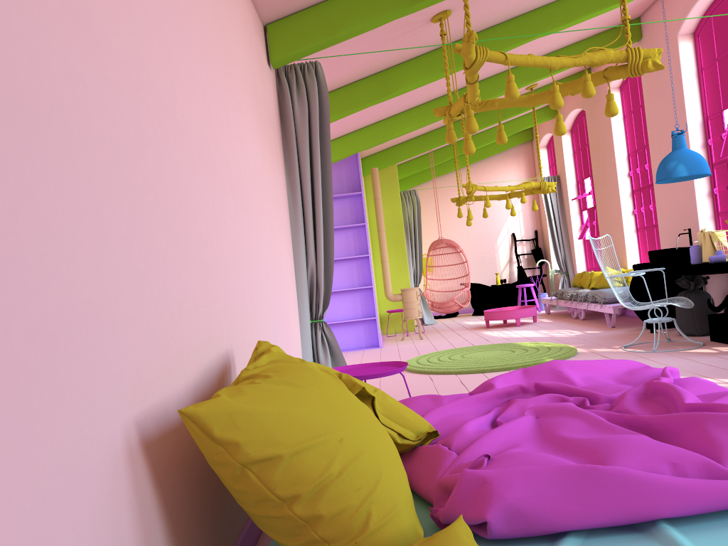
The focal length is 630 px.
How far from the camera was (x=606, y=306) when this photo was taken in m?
8.72

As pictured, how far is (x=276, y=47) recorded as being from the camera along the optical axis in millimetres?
4543

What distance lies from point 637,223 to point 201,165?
886 centimetres

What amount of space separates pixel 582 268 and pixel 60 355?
1226 cm

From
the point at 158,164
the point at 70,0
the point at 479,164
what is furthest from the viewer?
the point at 479,164

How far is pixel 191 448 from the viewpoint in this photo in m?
1.95

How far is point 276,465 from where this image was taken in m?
1.59

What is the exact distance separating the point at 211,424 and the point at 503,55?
143 inches

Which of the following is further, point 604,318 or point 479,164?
point 479,164

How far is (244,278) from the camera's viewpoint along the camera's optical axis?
2.99m

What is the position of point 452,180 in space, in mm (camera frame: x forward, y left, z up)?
(14777, -2074, 2328)

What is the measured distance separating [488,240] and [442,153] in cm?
301

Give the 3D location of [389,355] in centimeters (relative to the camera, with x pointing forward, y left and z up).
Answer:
(834, -34, -100)

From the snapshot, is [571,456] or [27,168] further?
[571,456]

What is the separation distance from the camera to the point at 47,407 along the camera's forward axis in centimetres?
117

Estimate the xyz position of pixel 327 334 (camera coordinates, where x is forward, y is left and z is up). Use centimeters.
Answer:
(482, 28, -41)

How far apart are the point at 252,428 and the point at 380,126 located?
7422 millimetres

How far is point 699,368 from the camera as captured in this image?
5132 millimetres

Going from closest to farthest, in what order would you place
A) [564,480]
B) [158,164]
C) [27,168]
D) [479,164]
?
1. [27,168]
2. [564,480]
3. [158,164]
4. [479,164]

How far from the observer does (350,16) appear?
4.53m

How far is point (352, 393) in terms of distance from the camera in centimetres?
229

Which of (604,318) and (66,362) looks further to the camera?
(604,318)

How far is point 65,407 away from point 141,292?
0.51 meters
